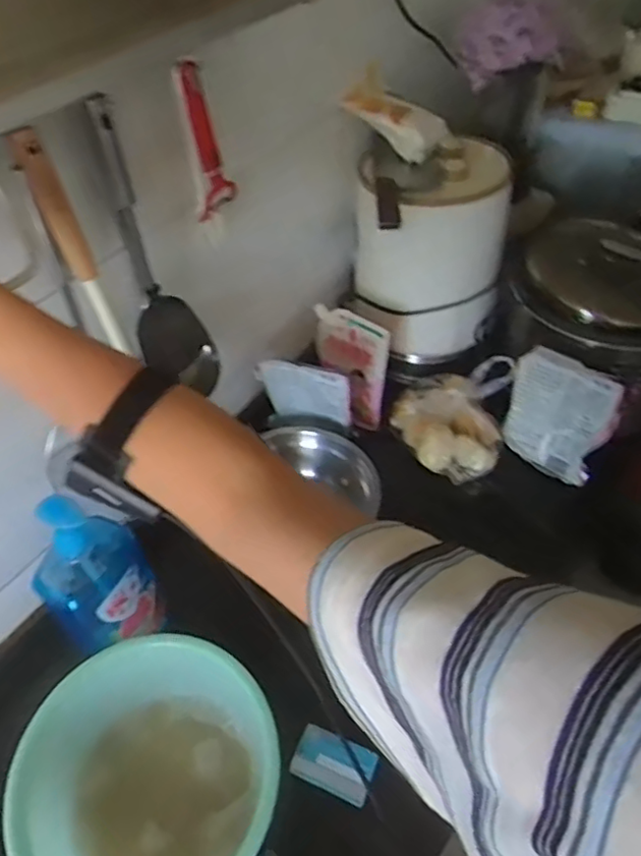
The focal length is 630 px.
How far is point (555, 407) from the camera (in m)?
0.926
